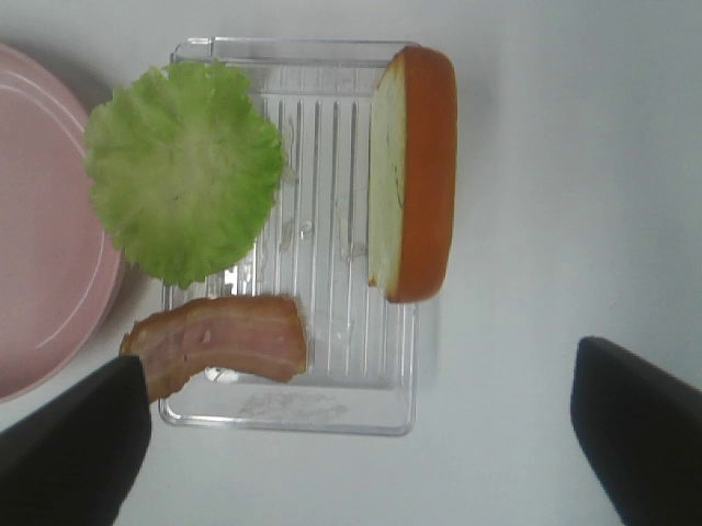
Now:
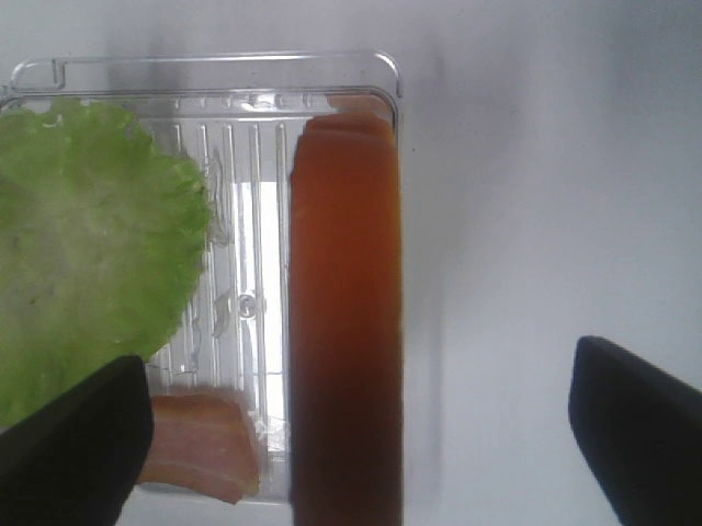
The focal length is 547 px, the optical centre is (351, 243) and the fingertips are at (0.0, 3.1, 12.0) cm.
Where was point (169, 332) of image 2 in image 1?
[247, 248]
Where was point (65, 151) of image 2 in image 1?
[209, 98]
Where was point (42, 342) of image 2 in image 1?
[177, 229]
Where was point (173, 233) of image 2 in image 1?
[257, 174]
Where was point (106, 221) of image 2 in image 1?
[219, 156]
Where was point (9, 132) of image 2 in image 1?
[185, 75]
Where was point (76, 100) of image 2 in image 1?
[224, 62]
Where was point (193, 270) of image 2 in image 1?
[267, 203]
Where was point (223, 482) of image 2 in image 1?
[278, 365]
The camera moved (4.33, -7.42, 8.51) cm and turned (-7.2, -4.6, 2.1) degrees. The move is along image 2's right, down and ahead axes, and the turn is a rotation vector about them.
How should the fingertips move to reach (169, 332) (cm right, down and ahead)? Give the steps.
In image 1: (247, 248)
Lens distortion: small
Corrected for the turn = (247, 248) rotated by (7.2, 4.6, -2.1) degrees = (290, 182)
Shift in y = 182 − 332 = -150 px
Pixels from centre = 182 − 243 = -61 px
Depth = (focal length × move down − pixels from centre × move ahead) / shift = (547 × (-7.42) − (-61) × 8.51) / (-150) = (-4058.74 − (-519.11)) / (-150) = -3539.63 / (-150) = 23.6 cm
Right of the camera = (x − centre x) × depth / focal length = (169 − 351) × 23.6 / 547 = -7.9 cm
Down from the camera = (y − centre y) × depth / focal length = (332 − 243) × 23.6 / 547 = 3.8 cm
From the fingertips = (right, down, depth) − fingertips = (-7.9, 3.8, 23.6) − (0.0, 3.1, 12.0) = (-7.9, 0.7, 11.6) cm
Is that point where the fingertips would close? no
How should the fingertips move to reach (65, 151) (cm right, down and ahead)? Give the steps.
In image 1: (209, 98)
Lens distortion: small
Corrected for the turn = (209, 98) rotated by (7.2, 4.6, -2.1) degrees = (244, 30)
Shift in x = 244 − 65 = 179 px
Pixels from centre = 244 − 351 = -107 px
Depth = (focal length × move right − pixels from centre × move ahead) / shift = (547 × 4.33 − (-107) × 8.51) / 179 = (2368.51 − (-910.57)) / 179 = 3279.08 / 179 = 18.3 cm
Right of the camera ≈ -9.4 cm
Down from the camera ≈ -3.0 cm
From the fingertips = (right, down, depth) − fingertips = (-9.4, -3.0, 18.3) − (0.0, 3.1, 12.0) = (-9.4, -6.1, 6.3) cm
Is that point where the fingertips would close? no
